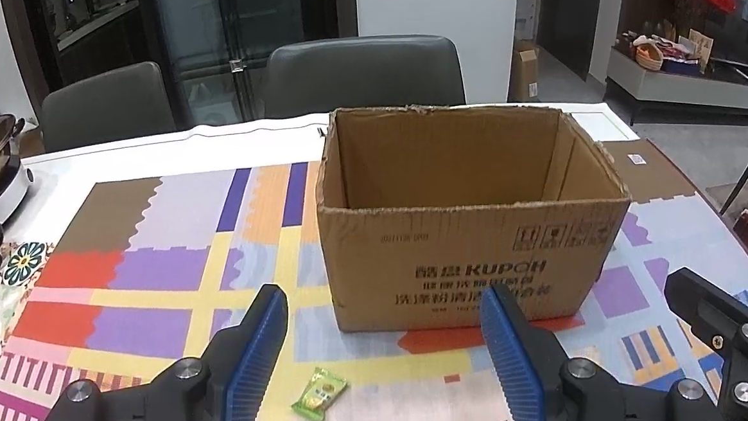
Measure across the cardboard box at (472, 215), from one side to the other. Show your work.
True size ≈ 20.5 cm
Edges: (471, 108), (474, 325)
Apparent size = sqrt((474 - 471)^2 + (325 - 108)^2) = 217 px
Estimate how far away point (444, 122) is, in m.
0.377
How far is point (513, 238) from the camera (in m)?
0.270
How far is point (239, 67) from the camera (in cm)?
149.9
